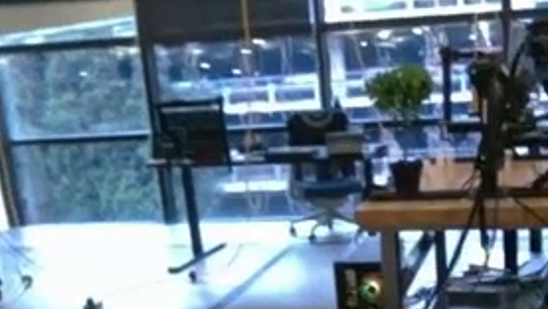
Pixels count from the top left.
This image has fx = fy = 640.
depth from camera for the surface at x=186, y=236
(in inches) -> about 189 in
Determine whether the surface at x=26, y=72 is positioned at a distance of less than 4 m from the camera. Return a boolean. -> false
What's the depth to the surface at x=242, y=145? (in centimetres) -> about 463 cm
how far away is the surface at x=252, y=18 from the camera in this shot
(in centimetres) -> about 471 cm
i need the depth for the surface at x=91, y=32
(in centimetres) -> about 500 cm
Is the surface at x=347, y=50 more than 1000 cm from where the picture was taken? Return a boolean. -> false
